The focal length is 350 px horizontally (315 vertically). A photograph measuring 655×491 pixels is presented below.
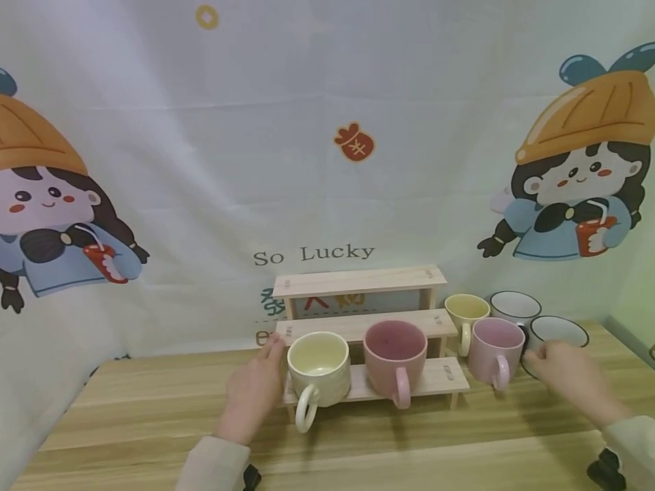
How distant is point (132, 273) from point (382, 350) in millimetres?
441

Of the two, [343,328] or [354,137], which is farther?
[343,328]

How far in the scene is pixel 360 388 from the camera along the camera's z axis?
54.6cm

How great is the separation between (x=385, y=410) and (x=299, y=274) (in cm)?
28.5

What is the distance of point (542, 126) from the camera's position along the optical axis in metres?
0.492

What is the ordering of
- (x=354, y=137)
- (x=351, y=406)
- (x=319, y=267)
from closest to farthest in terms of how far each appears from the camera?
(x=354, y=137), (x=351, y=406), (x=319, y=267)

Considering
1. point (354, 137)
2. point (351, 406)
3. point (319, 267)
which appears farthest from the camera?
point (319, 267)

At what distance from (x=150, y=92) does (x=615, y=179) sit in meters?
0.697

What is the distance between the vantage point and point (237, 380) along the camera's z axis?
46.7 centimetres

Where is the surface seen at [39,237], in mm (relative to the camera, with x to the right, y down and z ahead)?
(-460, -15, 580)

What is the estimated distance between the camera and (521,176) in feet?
1.756

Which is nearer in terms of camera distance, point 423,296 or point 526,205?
point 526,205

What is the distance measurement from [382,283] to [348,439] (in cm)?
27.2

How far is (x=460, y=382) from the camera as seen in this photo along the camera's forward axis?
1.759 ft

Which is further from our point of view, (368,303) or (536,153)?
(368,303)

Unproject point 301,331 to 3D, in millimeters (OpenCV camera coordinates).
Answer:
(-44, 162, 596)

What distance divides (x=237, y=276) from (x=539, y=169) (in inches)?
20.95

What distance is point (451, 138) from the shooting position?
1.682ft

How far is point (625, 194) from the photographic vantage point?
0.561 metres

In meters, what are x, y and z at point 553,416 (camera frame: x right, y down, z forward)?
(0.341, 0.287, 0.521)

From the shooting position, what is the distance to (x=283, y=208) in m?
0.572

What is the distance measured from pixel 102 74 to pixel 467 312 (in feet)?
2.205

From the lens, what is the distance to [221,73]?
0.455 m
